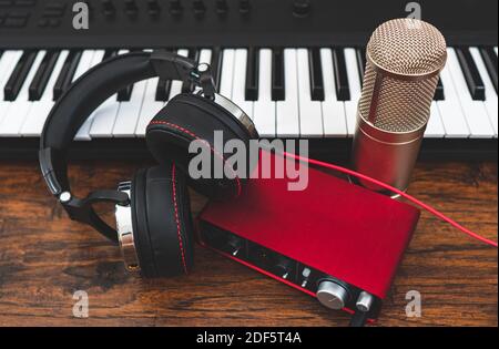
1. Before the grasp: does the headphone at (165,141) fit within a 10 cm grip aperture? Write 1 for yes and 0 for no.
0
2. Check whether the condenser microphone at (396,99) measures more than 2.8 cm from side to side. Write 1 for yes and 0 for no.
1
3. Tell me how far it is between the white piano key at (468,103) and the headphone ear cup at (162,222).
33.6 cm
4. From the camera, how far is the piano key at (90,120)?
74.6 cm
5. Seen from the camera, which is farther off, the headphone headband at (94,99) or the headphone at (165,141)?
The headphone headband
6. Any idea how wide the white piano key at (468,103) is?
2.0 cm
